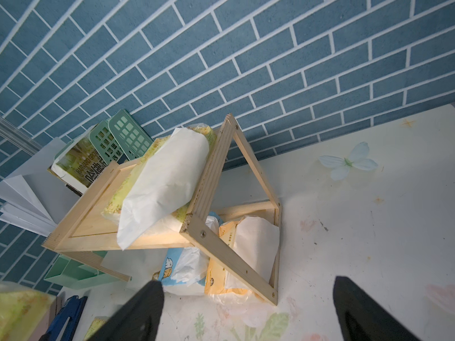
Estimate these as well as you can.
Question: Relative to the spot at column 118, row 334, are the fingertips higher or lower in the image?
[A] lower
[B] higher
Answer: [B]

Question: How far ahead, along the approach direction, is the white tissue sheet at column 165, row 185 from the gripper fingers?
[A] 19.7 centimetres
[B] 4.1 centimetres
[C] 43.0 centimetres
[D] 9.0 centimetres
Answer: [D]

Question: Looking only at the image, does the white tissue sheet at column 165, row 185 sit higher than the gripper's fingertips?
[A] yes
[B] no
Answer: [A]

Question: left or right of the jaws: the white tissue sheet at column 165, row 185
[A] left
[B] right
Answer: [A]

